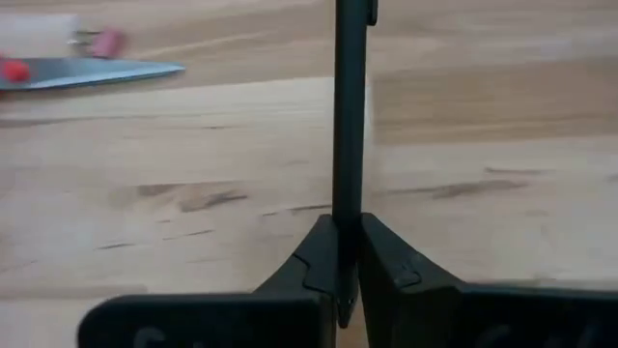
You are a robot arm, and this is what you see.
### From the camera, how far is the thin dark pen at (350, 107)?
9.3 cm

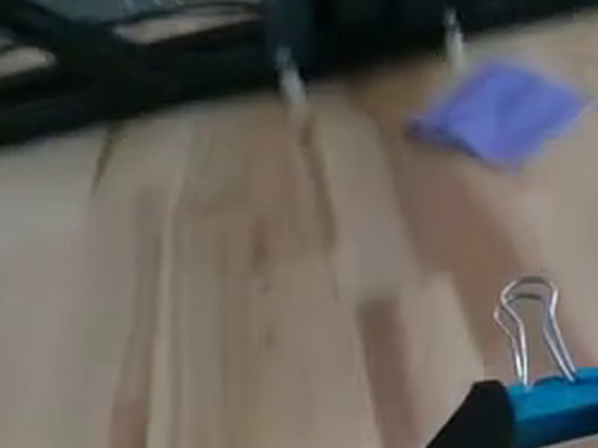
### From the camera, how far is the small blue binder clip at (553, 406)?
9.2 cm

